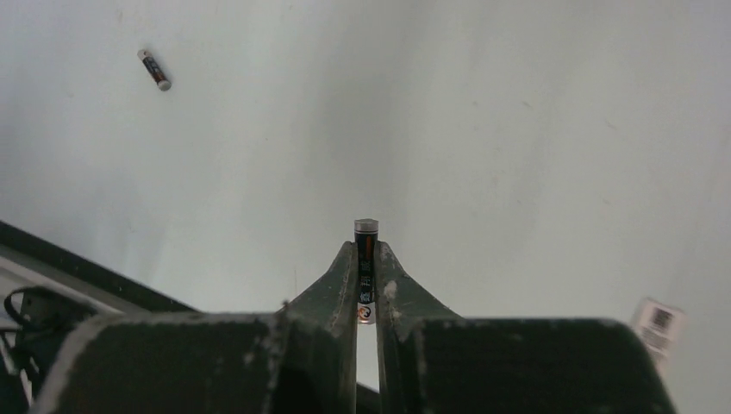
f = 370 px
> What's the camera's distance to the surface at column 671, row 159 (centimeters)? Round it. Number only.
24
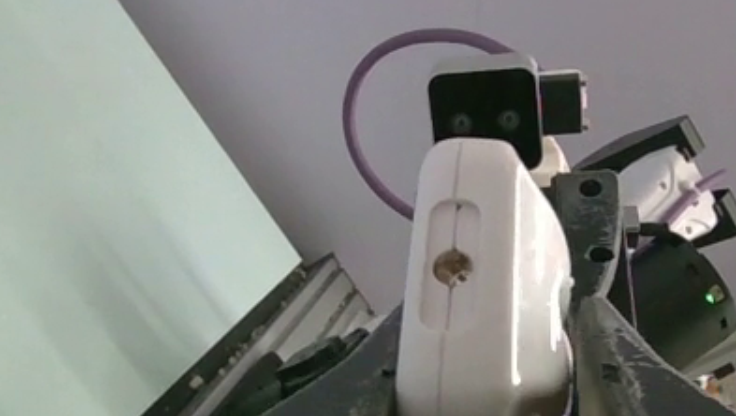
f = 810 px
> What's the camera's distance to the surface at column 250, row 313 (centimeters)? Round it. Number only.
75
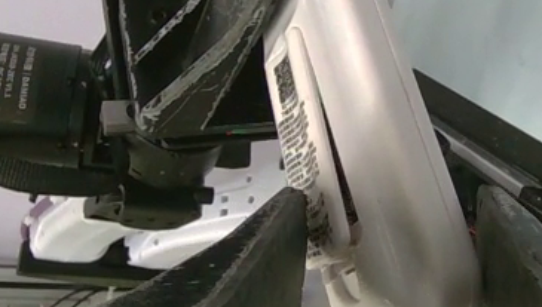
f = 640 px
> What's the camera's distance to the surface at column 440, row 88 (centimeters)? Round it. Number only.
57
